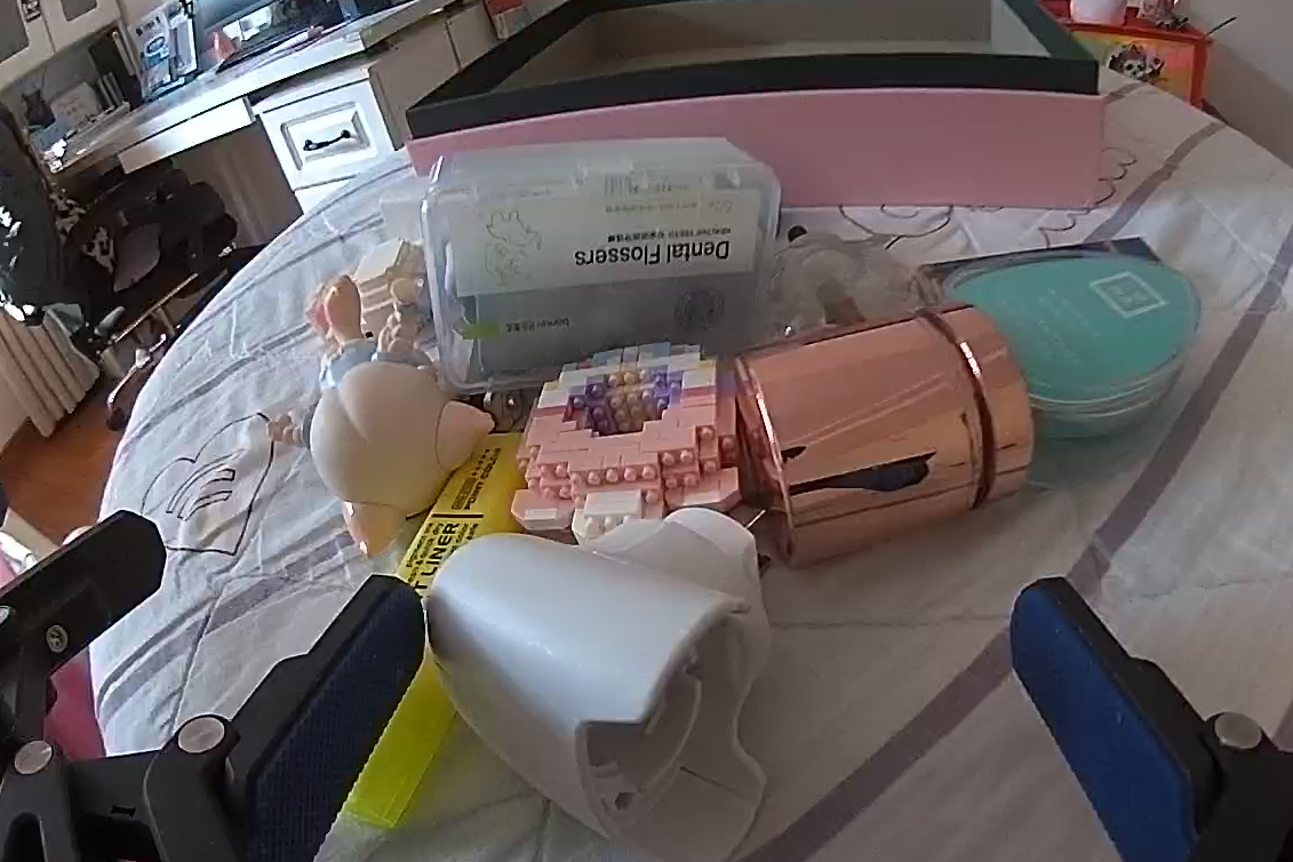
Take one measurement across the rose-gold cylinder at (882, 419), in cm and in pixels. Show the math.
Real size: about 4.1 cm
Edges: (860, 326), (908, 528)
Size in the image = sqrt((908 - 860)^2 + (528 - 326)^2) = 208 px
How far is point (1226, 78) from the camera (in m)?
1.128
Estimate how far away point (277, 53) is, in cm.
107.8
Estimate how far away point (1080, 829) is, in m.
0.089
